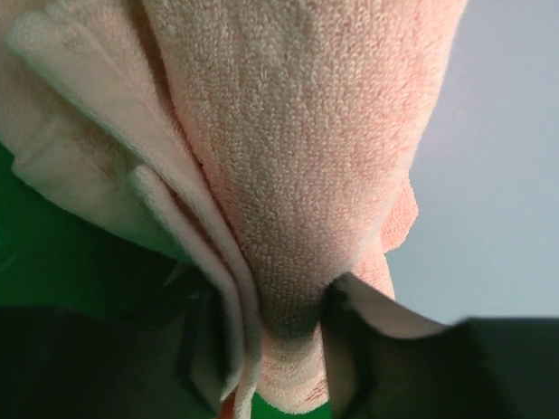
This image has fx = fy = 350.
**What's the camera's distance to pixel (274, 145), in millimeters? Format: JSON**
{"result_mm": 87}

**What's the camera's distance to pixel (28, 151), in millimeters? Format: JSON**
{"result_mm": 101}

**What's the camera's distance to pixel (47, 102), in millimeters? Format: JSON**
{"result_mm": 101}

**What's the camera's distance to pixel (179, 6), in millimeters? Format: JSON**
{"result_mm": 76}

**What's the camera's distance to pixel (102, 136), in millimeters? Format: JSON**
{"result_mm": 102}

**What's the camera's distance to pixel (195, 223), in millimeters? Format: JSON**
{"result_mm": 99}

